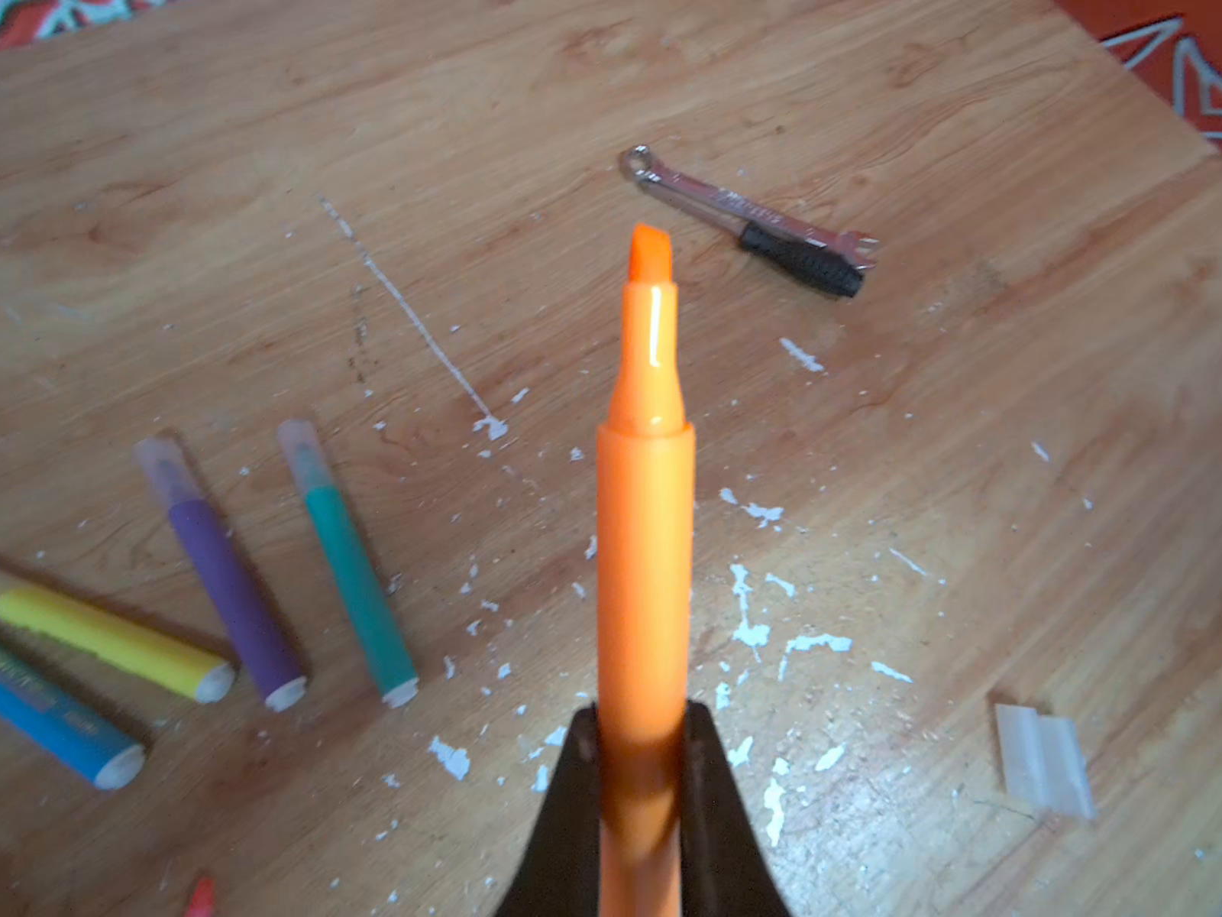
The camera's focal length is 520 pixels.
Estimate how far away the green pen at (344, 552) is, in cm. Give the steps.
True size ~ 13.5 cm
Edge pixels: (290, 419), (405, 702)
Size in the image = sqrt((405 - 290)**2 + (702 - 419)**2) = 305 px
Depth = focal length * true size / size in the image = 520 * 13.5 / 305 = 23.0 cm
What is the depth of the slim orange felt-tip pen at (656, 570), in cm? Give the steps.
True size ~ 1.4 cm
Edge pixels: (598, 570), (690, 570)
Size in the image = 690 - 598 = 92 px
Depth = focal length * true size / size in the image = 520 * 1.4 / 92 = 7.9 cm
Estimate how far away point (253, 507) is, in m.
0.245
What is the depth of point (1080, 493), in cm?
28.0
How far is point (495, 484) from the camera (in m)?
0.257
